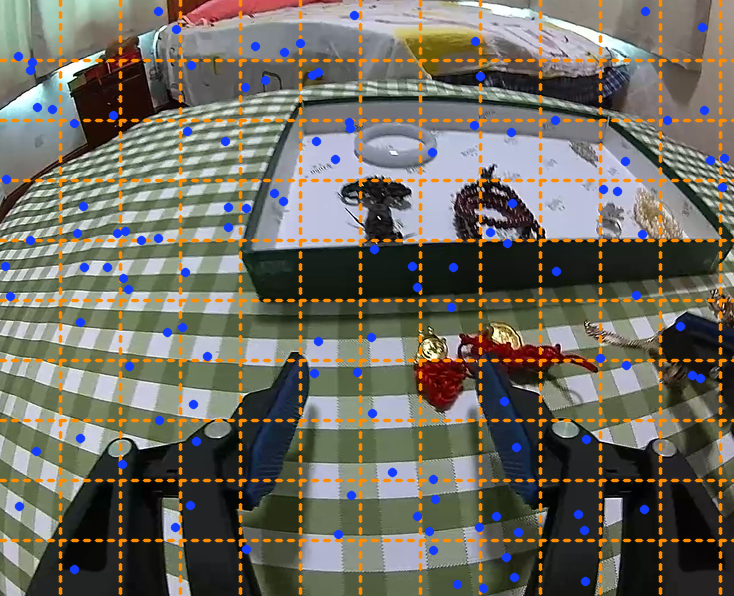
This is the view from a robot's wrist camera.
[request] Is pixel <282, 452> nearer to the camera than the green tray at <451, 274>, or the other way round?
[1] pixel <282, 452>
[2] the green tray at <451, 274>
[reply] 1
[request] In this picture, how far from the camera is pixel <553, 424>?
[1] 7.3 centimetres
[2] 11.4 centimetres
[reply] 1
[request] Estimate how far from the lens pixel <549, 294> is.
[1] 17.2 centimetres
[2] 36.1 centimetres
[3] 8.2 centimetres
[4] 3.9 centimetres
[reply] 1
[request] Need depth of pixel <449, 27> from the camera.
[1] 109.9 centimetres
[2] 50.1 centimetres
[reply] 2
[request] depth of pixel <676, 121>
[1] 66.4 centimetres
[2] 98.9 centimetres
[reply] 2
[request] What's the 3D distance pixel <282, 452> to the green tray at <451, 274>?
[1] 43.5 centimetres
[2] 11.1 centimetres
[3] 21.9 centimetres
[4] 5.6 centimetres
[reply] 2
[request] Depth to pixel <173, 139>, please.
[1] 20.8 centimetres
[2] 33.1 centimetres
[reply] 2
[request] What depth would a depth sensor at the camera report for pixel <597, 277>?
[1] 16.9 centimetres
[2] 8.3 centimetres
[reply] 1
